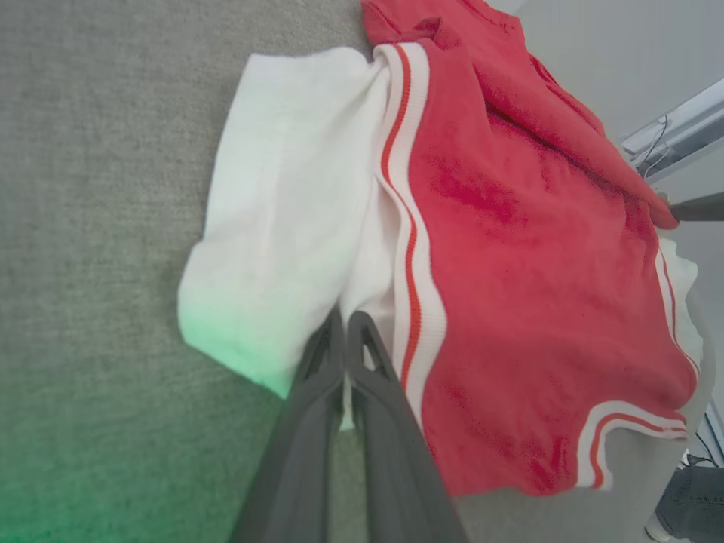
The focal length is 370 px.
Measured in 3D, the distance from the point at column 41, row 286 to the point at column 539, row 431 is 20.1 centimeters.
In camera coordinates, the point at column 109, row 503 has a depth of 7.9 centimeters.
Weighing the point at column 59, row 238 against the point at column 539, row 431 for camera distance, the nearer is the point at column 59, row 238.
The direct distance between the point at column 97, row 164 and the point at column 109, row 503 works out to 8.6 centimeters.
